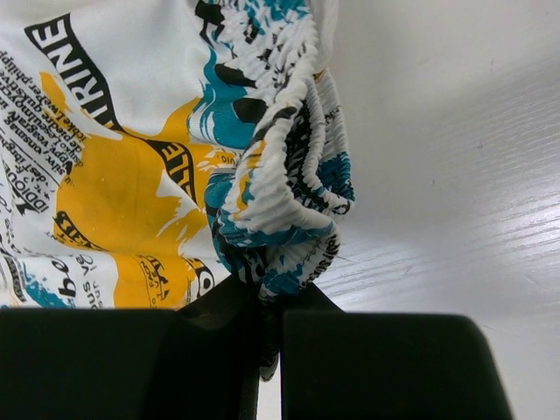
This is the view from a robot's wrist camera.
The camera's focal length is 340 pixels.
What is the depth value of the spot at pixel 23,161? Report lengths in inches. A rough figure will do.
The camera is 7 inches from the spot at pixel 23,161.
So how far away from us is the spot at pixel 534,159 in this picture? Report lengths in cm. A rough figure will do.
13 centimeters or so.
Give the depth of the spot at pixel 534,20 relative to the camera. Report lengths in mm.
Close to 120 millimeters.
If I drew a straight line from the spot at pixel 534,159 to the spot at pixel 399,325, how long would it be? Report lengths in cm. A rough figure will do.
13 centimeters
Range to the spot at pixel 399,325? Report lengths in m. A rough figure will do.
Around 0.03 meters.
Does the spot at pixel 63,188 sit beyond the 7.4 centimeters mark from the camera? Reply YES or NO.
YES
